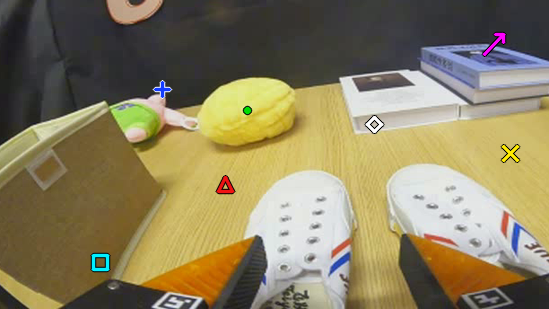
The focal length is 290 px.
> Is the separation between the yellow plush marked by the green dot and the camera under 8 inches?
no
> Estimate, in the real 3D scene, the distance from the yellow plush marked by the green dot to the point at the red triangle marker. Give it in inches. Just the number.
4.8
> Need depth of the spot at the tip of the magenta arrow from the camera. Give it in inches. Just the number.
23.1
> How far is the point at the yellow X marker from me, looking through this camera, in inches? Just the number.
9.9
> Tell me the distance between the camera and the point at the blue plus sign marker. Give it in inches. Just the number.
35.4
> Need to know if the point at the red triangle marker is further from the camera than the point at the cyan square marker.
yes
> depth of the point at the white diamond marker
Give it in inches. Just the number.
15.4
